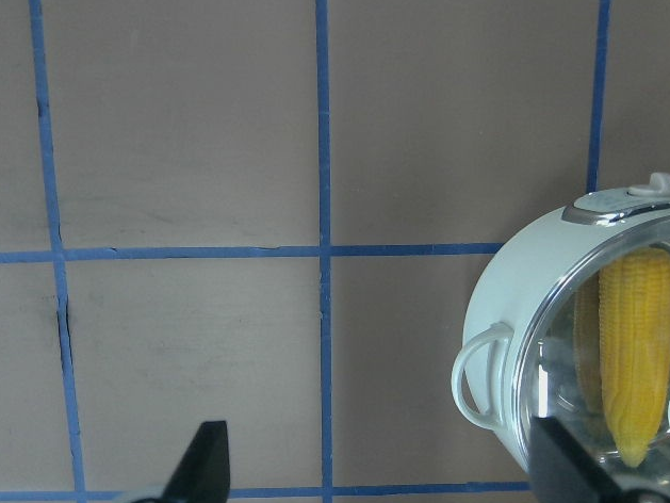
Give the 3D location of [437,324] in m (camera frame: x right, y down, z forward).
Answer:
(0.095, 0.068, 0.456)

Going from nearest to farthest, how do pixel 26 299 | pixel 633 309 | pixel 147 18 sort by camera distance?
pixel 633 309
pixel 147 18
pixel 26 299

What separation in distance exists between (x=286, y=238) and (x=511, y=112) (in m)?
0.23

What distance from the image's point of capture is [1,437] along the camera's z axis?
0.47 metres

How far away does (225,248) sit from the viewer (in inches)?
17.40

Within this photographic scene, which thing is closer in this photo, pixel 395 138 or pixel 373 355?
pixel 395 138

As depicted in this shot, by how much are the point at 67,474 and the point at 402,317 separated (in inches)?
13.99

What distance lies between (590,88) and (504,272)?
0.619 ft

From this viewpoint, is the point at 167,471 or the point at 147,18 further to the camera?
the point at 167,471

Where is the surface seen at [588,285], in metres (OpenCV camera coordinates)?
(0.210, 0.028, 0.406)

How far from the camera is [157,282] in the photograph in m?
0.45

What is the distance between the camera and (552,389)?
418mm

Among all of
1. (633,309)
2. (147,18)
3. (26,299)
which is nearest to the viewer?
(633,309)

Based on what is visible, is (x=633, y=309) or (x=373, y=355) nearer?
(x=633, y=309)

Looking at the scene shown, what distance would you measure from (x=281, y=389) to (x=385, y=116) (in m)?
0.27

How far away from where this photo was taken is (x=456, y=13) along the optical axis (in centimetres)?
41.4

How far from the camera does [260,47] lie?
41.6 cm

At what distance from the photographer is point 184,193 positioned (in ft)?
1.43

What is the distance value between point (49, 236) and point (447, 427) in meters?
0.41

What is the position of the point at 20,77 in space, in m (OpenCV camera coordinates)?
(-0.267, -0.148, 0.417)

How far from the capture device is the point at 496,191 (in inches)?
17.24

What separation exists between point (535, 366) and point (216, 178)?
0.29 metres

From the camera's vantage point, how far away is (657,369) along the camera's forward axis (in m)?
0.37
